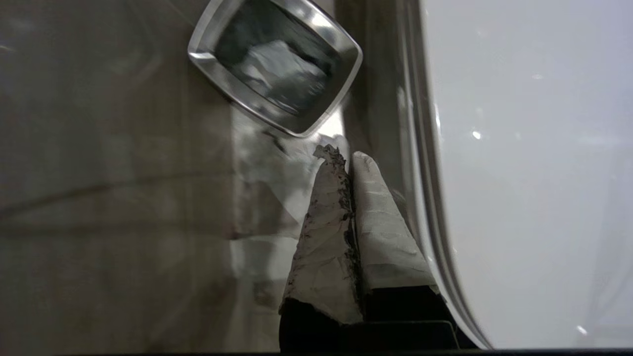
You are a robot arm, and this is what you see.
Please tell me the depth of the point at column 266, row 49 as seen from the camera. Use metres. 0.498 meters or so.
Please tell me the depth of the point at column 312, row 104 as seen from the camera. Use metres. 0.485 meters or so.
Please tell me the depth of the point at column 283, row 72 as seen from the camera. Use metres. 0.501 meters or so.
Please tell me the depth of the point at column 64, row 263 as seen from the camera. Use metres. 0.296 meters or so.
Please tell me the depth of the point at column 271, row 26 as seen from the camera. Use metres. 0.490 meters or so.
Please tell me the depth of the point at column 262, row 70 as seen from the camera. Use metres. 0.501 meters or so.
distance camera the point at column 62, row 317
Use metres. Depth: 0.292 meters.
